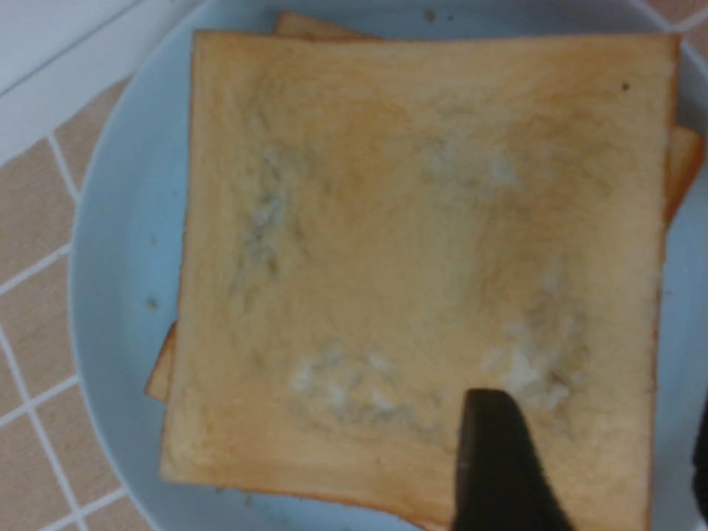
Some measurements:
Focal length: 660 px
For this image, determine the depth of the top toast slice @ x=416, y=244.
About 16.0 cm.
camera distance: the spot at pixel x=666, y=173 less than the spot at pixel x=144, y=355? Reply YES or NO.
YES.
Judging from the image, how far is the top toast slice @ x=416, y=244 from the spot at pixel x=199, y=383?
About 6.5 cm.
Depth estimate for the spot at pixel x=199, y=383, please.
About 16.9 cm.
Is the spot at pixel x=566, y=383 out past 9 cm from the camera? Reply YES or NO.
YES.
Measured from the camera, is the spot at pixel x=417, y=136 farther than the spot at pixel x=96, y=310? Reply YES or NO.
NO.
